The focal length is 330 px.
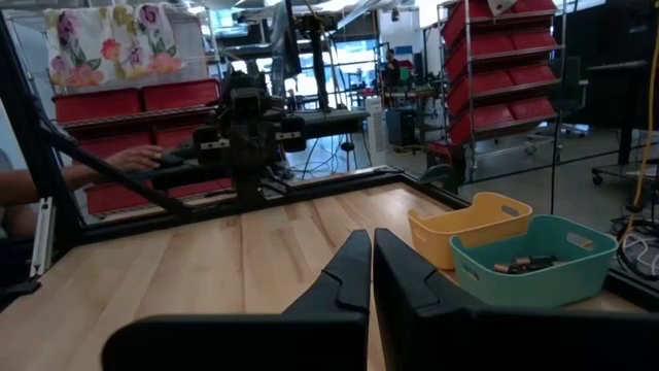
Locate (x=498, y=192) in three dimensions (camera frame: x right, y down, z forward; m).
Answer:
(1.520, 0.039, 3.038)

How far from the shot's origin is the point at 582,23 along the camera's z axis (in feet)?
9.974

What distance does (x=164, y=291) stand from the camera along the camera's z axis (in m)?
0.468

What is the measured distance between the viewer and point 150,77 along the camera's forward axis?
90.64 inches

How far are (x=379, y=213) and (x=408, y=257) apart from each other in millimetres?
569

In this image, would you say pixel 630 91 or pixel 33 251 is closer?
pixel 33 251

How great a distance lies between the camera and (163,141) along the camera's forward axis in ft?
7.892

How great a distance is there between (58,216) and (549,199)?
3.145 meters

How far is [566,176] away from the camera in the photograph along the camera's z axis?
3.175 metres

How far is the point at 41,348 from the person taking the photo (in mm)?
379

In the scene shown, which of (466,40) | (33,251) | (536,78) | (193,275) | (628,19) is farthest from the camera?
(536,78)

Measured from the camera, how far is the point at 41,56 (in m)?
2.732

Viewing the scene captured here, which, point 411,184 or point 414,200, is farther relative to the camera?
point 411,184

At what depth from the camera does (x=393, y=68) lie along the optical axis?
4.797m

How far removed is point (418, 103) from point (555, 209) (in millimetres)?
2643

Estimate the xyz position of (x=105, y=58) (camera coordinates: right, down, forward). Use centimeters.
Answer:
(-147.0, -84.3, 216.0)

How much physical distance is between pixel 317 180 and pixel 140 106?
2034 millimetres
